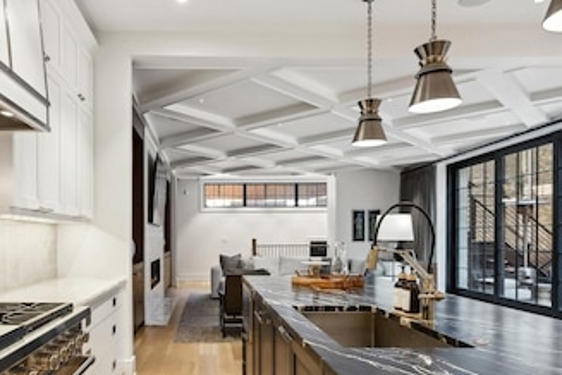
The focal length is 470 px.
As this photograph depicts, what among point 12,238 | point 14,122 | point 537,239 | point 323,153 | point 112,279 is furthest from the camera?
point 323,153

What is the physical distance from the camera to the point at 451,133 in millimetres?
7573

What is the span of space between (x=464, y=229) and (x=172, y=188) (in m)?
6.23

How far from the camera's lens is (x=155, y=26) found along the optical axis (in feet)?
13.0

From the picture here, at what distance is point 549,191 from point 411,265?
5.82 metres

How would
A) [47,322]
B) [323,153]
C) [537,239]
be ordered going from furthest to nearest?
[323,153]
[537,239]
[47,322]

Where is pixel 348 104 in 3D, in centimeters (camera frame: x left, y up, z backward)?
(-72, 95, -583)

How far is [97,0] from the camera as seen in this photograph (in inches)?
136

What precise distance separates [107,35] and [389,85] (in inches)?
116

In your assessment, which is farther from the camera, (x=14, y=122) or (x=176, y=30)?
(x=176, y=30)

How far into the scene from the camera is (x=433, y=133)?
24.7 ft

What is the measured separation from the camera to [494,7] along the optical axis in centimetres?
413

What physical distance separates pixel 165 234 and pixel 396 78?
249 inches

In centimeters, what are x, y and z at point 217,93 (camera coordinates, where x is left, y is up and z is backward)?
(76, 104, -540)

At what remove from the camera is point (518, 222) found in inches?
304

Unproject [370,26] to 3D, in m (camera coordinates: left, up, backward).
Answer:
(-0.66, 1.25, -4.04)

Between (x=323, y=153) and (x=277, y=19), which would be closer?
(x=277, y=19)

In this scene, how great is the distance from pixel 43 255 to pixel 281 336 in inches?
87.1

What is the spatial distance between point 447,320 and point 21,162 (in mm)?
2107

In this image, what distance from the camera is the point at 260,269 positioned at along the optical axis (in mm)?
7406

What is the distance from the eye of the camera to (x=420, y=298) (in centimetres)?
209

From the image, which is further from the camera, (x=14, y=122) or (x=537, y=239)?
(x=537, y=239)

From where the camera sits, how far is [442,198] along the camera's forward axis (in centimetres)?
970
